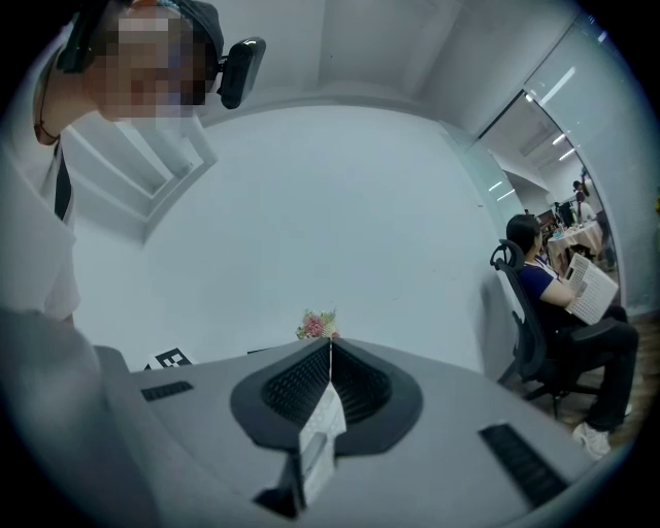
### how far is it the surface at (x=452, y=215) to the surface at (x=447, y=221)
The surface at (x=452, y=215) and the surface at (x=447, y=221) are 3.4 inches apart.

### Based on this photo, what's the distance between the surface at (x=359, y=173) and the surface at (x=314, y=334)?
The direct distance between the surface at (x=359, y=173) and the surface at (x=314, y=334) works out to 32.2 inches.

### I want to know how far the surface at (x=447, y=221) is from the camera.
The depth of the surface at (x=447, y=221) is 31.8 inches.

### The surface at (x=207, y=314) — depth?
By my estimate, the surface at (x=207, y=314) is 21.0 inches from the camera.

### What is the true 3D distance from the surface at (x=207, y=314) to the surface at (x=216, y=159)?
The real-world distance between the surface at (x=207, y=314) and the surface at (x=216, y=159) is approximately 33.6 inches.

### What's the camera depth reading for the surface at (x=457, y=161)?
The surface at (x=457, y=161) is at a depth of 39.7 inches.

